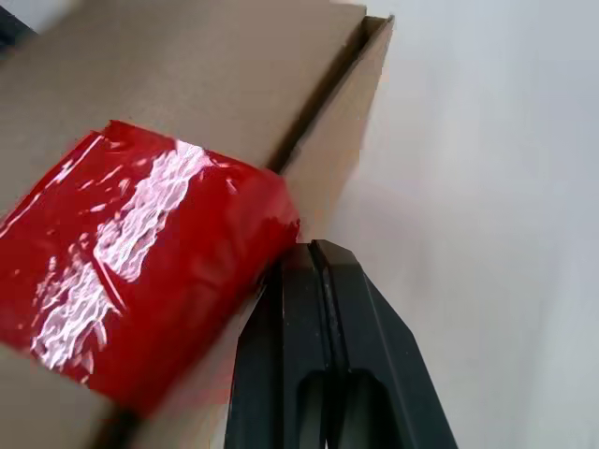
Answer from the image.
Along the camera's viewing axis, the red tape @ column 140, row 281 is 62 millimeters out.
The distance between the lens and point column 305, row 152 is 81 millimeters.
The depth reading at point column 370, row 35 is 101 millimeters.
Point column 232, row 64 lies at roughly 88 millimeters from the camera.
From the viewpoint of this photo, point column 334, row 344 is 60 millimeters away.
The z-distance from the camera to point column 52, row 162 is 75 millimeters.
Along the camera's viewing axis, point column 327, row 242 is 84 millimeters out.
